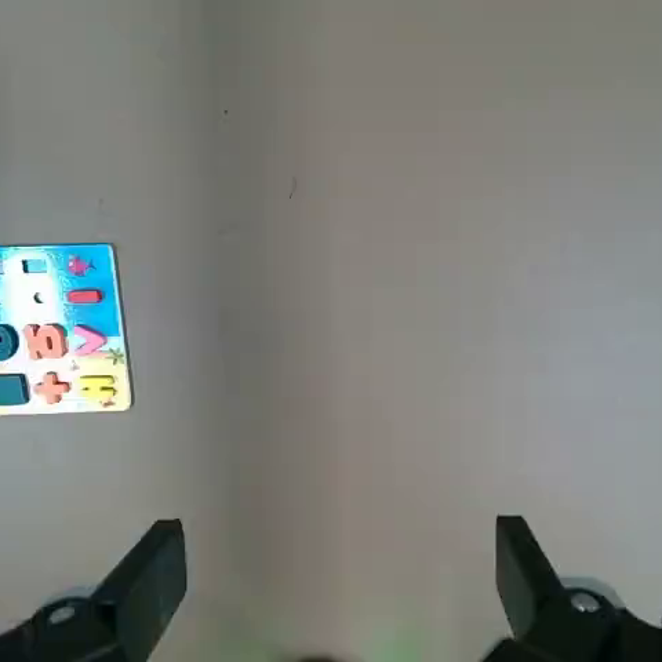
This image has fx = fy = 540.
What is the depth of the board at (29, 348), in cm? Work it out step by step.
Actual size ≈ 18.0 cm
Edges: (26, 246), (31, 414)
Apparent size = √((31 - 26)² + (414 - 246)²) = 168 px
Distance from the camera = focal length · actual size / apparent size = 540 · 18.0 / 168 = 57.9 cm
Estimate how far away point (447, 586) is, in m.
0.625
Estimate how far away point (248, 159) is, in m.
0.532
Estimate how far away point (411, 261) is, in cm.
55.3
